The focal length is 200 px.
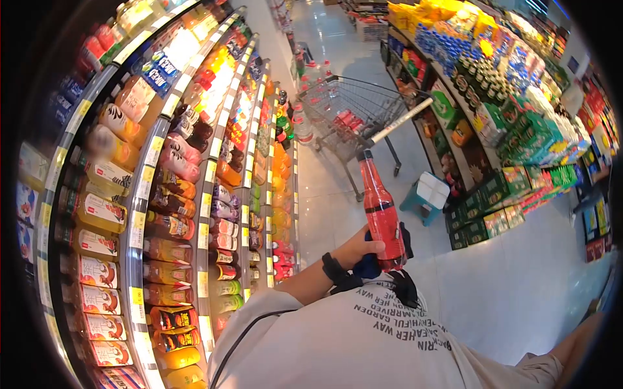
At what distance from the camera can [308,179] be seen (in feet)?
6.00

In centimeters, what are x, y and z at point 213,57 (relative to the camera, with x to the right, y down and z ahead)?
(-50.6, -66.4, 65.2)

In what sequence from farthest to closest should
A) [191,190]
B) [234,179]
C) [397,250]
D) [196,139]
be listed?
[234,179], [196,139], [191,190], [397,250]

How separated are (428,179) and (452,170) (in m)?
0.27

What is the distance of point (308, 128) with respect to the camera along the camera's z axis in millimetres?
1722

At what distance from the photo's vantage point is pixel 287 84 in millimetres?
1595

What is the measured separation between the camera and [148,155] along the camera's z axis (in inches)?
13.96

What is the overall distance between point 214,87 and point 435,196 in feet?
4.78

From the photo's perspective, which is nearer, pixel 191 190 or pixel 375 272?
pixel 375 272

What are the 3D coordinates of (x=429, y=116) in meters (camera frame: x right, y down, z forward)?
(1.017, -0.779, 1.570)

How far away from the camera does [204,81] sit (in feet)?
2.07

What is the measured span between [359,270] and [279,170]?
1189 mm

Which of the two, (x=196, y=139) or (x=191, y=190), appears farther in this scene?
(x=196, y=139)

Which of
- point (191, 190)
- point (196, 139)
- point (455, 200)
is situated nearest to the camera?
point (191, 190)

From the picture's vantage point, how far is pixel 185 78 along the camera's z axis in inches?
18.06

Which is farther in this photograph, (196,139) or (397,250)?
(196,139)

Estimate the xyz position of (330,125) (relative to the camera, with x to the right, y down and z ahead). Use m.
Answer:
(0.072, -0.556, 1.442)

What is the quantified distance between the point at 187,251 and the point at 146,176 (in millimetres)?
273

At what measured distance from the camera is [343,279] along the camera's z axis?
15.82 inches

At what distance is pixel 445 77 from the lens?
3.161 feet

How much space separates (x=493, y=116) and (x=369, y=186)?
90.6 centimetres

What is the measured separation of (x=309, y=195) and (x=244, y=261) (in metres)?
1.11

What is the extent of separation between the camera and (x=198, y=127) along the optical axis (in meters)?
0.64
